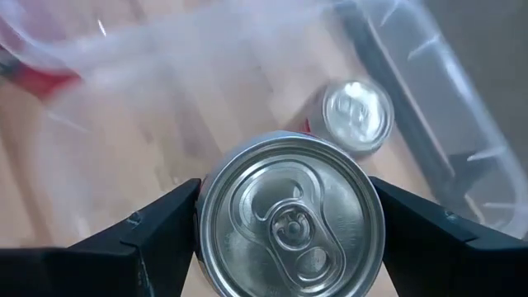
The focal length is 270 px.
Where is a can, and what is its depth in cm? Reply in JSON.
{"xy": [290, 229], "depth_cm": 8.2}
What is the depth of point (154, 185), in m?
0.276
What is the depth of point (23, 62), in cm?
27.5
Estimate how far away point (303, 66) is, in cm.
33.5
